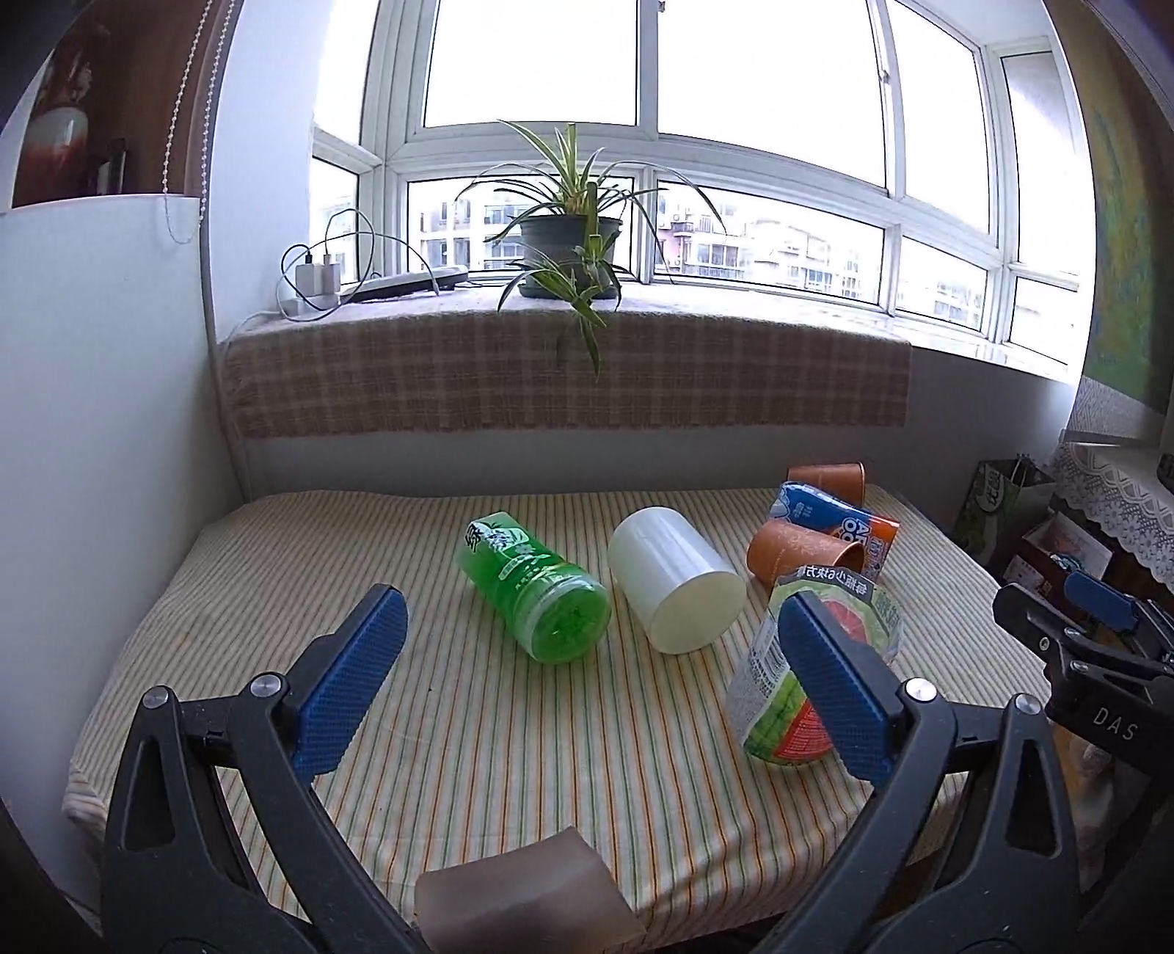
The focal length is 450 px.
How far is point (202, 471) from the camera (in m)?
0.41
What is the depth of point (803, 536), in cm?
32.6
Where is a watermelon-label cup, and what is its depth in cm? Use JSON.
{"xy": [772, 717], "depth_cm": 19.2}
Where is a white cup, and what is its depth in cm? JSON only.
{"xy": [687, 594], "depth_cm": 27.0}
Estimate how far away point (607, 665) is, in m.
0.29
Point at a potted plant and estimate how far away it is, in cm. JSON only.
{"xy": [569, 236], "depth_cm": 53.8}
